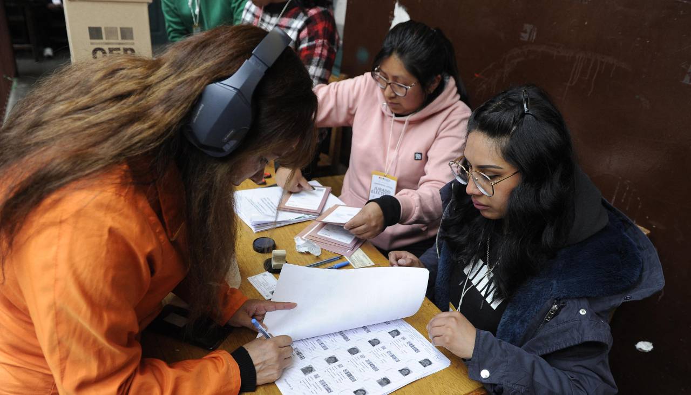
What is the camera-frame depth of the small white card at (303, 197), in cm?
177.0
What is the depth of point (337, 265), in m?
1.390
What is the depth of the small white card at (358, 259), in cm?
143.8
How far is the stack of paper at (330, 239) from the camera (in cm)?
152.4
